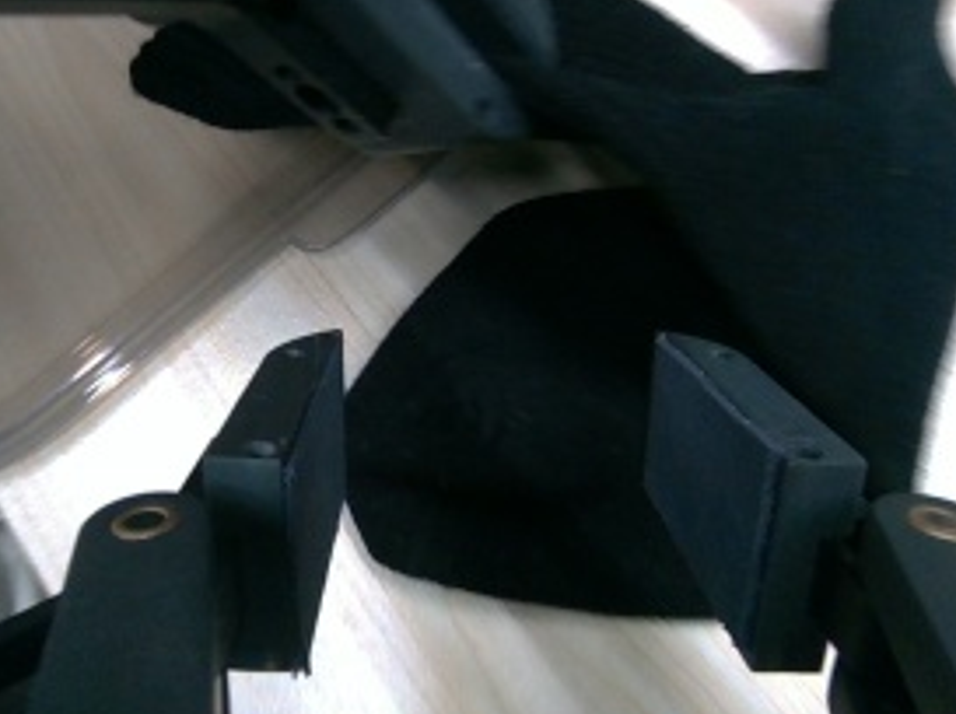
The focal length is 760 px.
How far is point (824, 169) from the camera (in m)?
0.132
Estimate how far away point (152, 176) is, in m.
0.160
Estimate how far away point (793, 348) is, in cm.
12.1
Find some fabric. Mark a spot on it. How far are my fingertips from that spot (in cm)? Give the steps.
Where the fingertips would meet: pixel (493, 389), depth ≈ 11.2 cm
Fabric: pixel (782, 250), depth ≈ 13.1 cm
Forward = object depth - fingertip depth = 13.1 - 11.2 = 1.9 cm
Right of the fingertips ≈ 5.2 cm
Down from the fingertips ≈ -2.3 cm
Straight-line distance = √(forward² + right² + down²) = √(1.9² + 5.2² + (-2.3)²) = 6.0 cm
